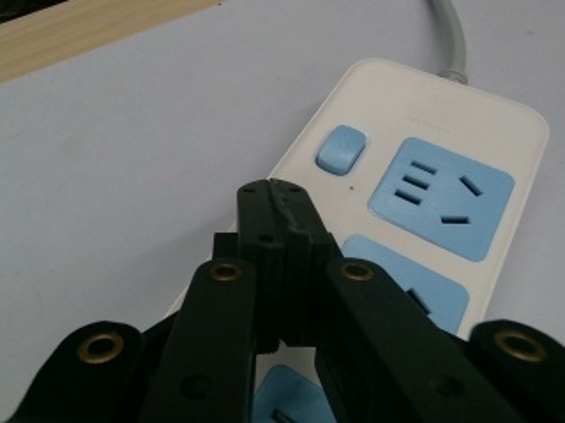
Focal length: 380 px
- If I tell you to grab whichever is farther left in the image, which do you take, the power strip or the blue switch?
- The blue switch
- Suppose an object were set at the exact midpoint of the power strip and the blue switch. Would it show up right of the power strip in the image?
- No
